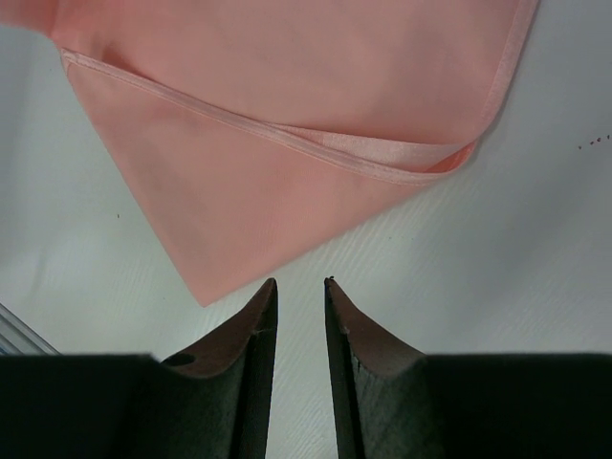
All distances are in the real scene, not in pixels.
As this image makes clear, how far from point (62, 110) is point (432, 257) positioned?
323 millimetres

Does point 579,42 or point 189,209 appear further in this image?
point 189,209

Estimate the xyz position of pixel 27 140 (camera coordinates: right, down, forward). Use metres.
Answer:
(-0.258, -0.084, 0.344)

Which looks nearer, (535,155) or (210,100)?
(535,155)

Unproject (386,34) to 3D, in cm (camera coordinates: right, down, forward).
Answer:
(4.6, -10.9, 20.8)

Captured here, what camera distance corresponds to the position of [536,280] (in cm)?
21.4

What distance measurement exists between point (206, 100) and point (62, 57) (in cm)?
14.3

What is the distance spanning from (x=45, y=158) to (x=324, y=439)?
1.156 ft

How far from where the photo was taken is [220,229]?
28.6cm

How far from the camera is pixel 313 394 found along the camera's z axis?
299mm

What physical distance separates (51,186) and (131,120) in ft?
0.419

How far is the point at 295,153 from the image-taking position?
24.6cm

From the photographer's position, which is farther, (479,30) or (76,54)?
(76,54)

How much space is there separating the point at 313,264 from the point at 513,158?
14.1cm

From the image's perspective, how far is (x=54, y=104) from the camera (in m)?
0.319

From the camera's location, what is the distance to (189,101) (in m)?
0.266

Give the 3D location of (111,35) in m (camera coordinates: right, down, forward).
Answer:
(-0.145, -0.146, 0.277)

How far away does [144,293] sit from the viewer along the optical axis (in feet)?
1.118

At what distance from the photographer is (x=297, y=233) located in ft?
0.863

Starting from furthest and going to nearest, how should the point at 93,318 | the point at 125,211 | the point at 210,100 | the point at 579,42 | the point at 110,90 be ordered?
the point at 93,318 → the point at 125,211 → the point at 110,90 → the point at 210,100 → the point at 579,42

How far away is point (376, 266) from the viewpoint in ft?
0.817

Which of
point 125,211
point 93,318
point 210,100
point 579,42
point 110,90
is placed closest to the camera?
point 579,42

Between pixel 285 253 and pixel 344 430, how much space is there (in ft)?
0.615
